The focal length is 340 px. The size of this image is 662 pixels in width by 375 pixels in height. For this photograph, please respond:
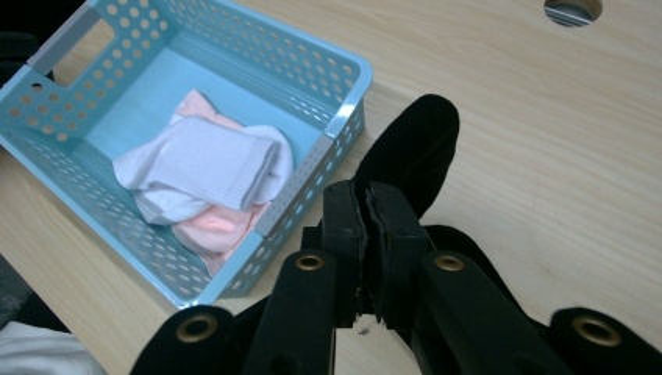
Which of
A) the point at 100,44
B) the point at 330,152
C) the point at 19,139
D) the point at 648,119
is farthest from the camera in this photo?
the point at 100,44

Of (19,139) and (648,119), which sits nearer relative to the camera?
(648,119)

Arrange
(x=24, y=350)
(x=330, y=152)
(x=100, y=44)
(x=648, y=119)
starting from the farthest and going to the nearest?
1. (x=100, y=44)
2. (x=24, y=350)
3. (x=648, y=119)
4. (x=330, y=152)

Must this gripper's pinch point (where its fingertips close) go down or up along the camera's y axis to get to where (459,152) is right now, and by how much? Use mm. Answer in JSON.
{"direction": "up", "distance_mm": 37}

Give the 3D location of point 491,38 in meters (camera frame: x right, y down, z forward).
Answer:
(0.157, -0.145, 0.329)

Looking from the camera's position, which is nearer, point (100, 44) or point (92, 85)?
point (92, 85)

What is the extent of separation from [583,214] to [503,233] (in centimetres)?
6.2

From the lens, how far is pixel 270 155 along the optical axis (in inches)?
11.75

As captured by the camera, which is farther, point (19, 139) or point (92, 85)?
point (92, 85)

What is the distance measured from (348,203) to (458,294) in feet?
0.135

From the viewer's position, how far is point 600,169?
271 millimetres

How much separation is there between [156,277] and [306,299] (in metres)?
0.193

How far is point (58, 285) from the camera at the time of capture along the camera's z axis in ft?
1.050

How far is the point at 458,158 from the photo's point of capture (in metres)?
0.294

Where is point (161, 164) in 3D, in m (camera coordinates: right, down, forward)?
(-0.155, -0.020, 0.312)

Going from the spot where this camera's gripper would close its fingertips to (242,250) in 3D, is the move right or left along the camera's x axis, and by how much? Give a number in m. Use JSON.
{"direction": "left", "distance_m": 0.064}

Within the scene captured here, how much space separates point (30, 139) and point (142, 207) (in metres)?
0.130

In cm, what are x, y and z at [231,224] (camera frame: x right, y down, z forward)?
(-8.6, 3.3, 29.7)

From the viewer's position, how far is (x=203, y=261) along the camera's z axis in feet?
0.969

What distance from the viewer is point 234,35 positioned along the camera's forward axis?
1.073ft

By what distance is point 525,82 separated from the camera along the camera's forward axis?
30.7cm

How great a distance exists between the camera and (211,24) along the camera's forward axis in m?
0.339

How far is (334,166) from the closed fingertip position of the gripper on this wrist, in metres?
0.189

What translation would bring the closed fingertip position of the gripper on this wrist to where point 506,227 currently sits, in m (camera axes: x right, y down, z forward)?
(0.132, 0.026, 0.157)

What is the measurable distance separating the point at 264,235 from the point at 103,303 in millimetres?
202

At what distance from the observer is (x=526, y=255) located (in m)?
0.260

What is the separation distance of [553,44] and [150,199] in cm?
40.2
